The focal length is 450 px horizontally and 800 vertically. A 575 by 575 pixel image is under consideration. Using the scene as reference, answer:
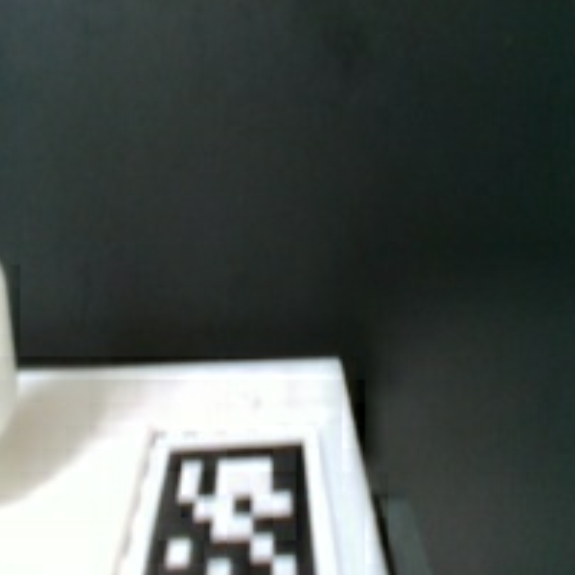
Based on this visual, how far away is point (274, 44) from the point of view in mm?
82

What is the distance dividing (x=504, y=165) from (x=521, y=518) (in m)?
0.044

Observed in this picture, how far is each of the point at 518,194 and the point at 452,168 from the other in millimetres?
13

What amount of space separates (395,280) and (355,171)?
0.015 m

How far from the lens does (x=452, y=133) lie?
86 millimetres

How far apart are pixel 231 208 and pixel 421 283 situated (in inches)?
1.51

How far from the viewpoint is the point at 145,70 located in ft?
0.270

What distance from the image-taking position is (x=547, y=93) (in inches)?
3.37

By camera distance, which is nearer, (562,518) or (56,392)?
(56,392)

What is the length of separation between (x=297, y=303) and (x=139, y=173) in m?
0.033

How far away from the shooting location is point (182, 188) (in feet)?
0.282

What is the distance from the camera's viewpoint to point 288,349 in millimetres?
92

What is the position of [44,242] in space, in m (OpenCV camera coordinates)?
(-0.047, -0.005, 0.087)

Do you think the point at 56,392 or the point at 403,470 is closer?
the point at 56,392

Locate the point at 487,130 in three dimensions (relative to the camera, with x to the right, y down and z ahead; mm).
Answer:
(37, -17, 86)

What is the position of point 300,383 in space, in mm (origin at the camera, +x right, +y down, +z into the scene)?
(2, 9, 77)

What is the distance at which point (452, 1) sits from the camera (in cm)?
8.2

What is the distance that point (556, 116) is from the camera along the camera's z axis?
0.283 ft

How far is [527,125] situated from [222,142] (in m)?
0.057

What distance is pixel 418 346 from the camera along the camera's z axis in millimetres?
93
